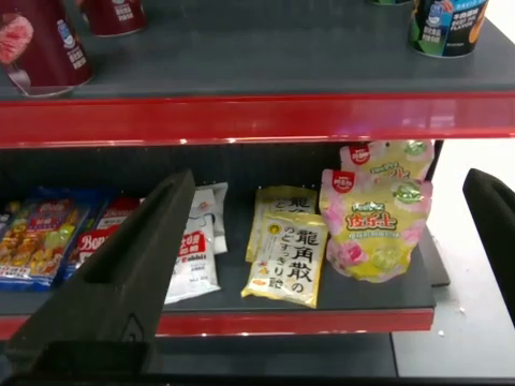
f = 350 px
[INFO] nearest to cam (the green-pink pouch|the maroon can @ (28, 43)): maroon can
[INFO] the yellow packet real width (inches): 4.7
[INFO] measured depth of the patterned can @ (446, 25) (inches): 12.4
